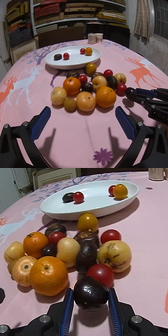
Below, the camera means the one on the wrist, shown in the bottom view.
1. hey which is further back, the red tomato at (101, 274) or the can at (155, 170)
The can.
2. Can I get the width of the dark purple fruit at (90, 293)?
Around 3.0 cm.
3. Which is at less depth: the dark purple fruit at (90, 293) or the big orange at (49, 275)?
The dark purple fruit.
